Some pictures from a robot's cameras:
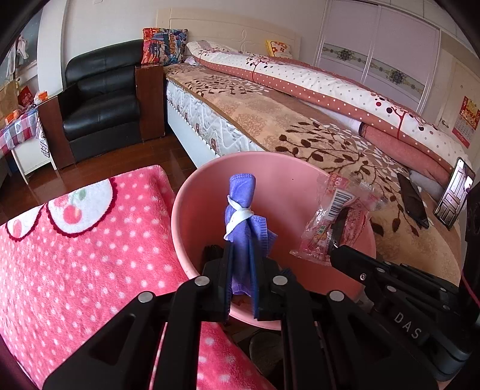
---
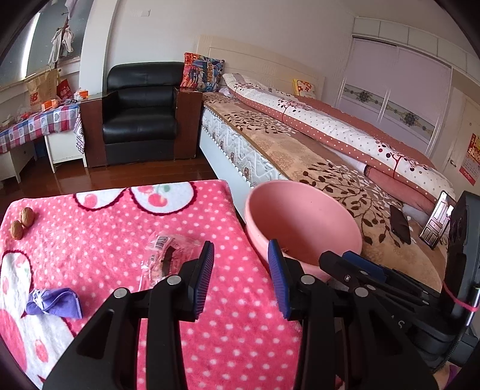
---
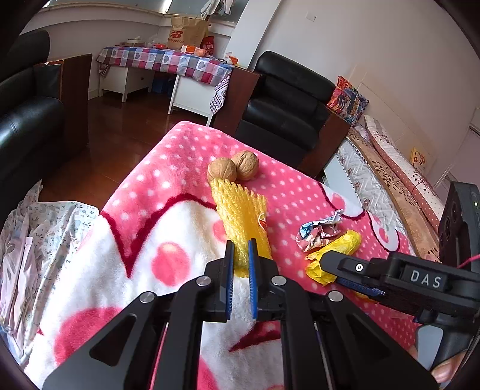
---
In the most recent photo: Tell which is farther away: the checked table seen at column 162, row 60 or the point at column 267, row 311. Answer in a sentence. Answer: The checked table seen at column 162, row 60 sits farther back.
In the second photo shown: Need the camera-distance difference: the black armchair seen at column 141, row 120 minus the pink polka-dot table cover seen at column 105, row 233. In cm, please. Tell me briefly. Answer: Estimated 85.4 centimeters.
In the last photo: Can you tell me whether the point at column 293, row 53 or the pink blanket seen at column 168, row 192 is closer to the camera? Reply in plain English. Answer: The pink blanket seen at column 168, row 192, by the look of it.
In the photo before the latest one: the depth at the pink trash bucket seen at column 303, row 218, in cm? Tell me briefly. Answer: Approximately 41.4 centimeters.
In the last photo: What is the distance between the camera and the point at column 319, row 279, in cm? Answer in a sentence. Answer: It's 15.4 centimeters away.
